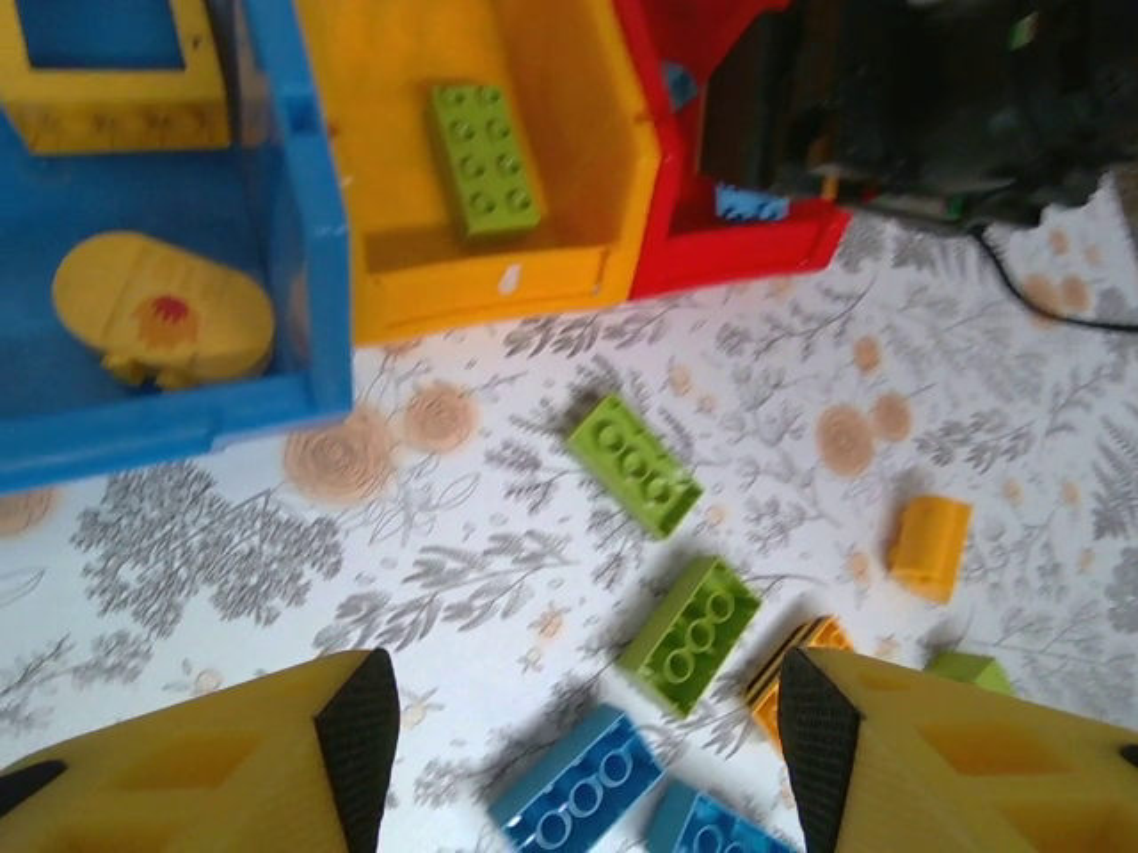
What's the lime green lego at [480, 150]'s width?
~0.034 m.
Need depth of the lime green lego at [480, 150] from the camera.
~0.289 m.
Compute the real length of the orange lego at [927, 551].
~0.052 m.
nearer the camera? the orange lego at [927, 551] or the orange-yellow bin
The orange-yellow bin.
